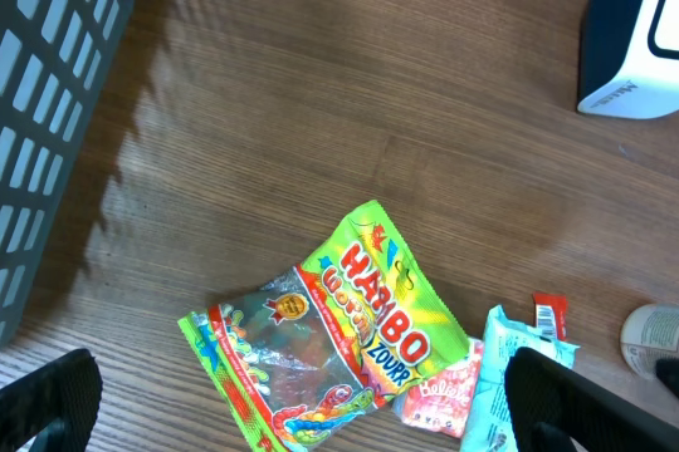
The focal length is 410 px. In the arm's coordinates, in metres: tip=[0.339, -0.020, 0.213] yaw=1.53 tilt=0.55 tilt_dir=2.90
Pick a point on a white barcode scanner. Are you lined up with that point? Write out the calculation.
White barcode scanner: at (644, 35)
Where the gripper would land: (269, 293)
Error right in the image ~ 0.271 m
Error up in the image ~ 0.193 m
Image right, in the arm's axes = (cos(yaw), sin(yaw)) = (cos(1.53), sin(1.53)) = (0.041, 0.999)
Image up, in the arm's axes = (-sin(yaw), cos(yaw)) = (-0.999, 0.041)
Move = error right * image right + error up * image up = 0.271 * (0.041, 0.999) + 0.193 * (-0.999, 0.041) = (-0.182, 0.279) m
New position = tip + move = (0.339, -0.020) + (-0.182, 0.279) = (0.157, 0.259) m
Length of the move = sqrt((-0.182)**2 + 0.279**2) = 0.333 m
Lined up (within 0.02 m)? 0.333 >= 0.02, so no
